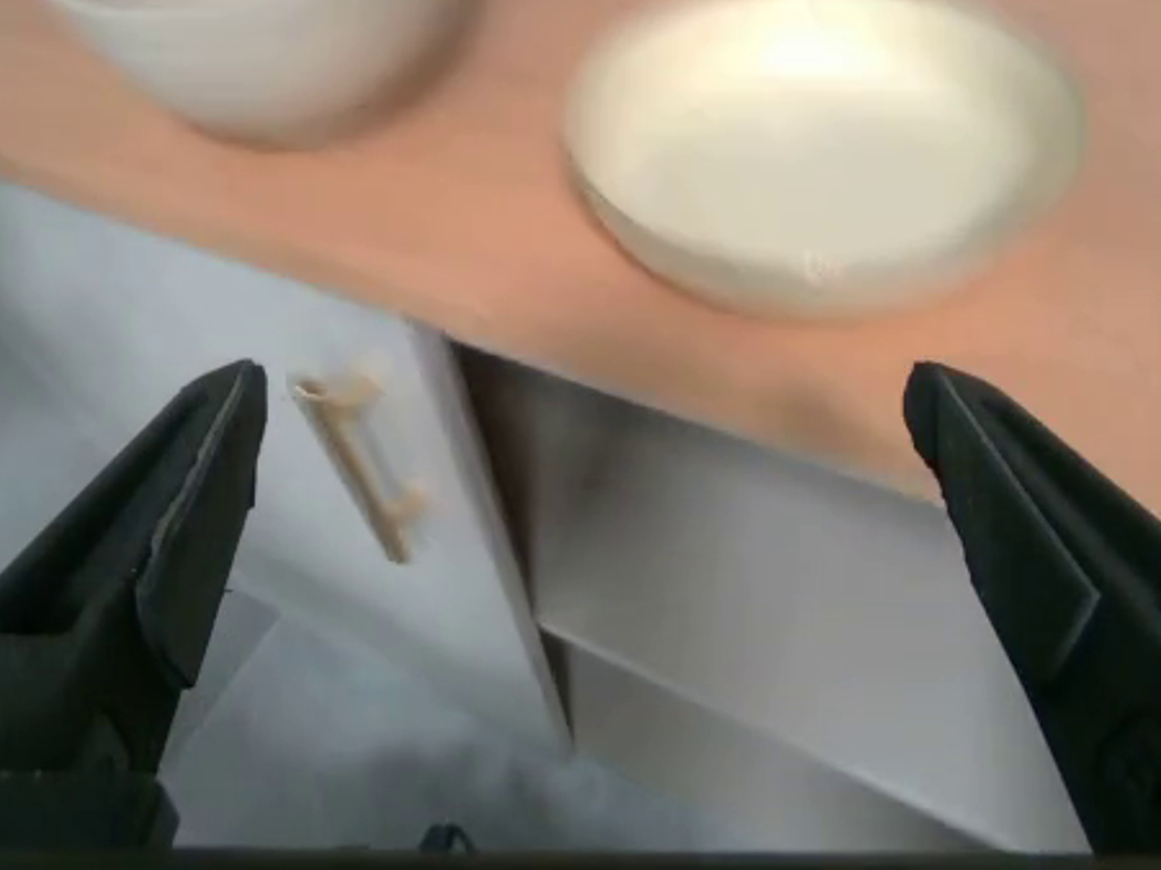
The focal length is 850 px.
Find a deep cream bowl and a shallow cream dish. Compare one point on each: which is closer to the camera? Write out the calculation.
Deep cream bowl: pixel (248, 19), depth ~ 25.4 cm
Shallow cream dish: pixel (817, 122), depth ~ 28.1 cm
Compare the depths: 25.4 < 28.1
Closer to the camera: deep cream bowl
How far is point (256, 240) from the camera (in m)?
0.306
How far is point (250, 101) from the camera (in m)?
0.282
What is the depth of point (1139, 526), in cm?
8.8
